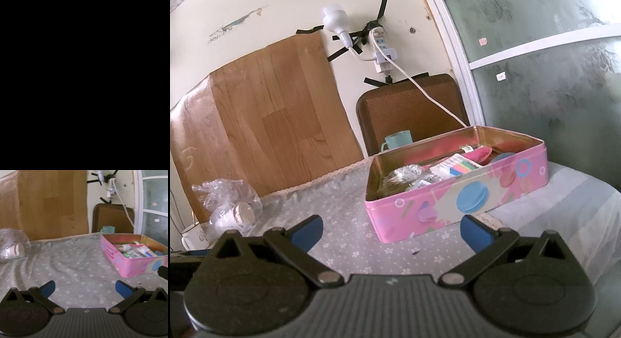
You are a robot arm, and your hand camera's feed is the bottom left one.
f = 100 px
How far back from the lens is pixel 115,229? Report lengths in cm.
65.3 cm.
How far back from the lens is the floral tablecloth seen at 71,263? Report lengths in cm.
38.4 cm.
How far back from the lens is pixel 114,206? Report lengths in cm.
58.6 cm.
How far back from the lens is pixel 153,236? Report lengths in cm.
56.1 cm.
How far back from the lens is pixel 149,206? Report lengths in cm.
51.9 cm.
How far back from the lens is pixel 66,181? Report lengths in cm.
44.3 cm.
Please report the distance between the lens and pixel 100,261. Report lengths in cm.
38.8 cm.
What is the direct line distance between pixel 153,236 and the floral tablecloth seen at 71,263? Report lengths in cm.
60.8 cm.
